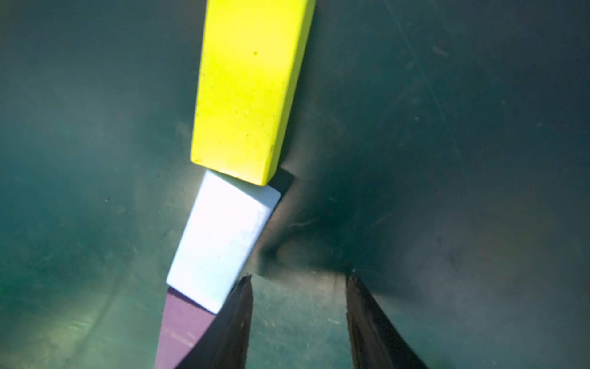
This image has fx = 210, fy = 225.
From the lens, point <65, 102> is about 0.095 m away.
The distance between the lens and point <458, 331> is 0.090 m.
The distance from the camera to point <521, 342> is 0.086 m.
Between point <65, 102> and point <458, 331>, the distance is 0.202 m.
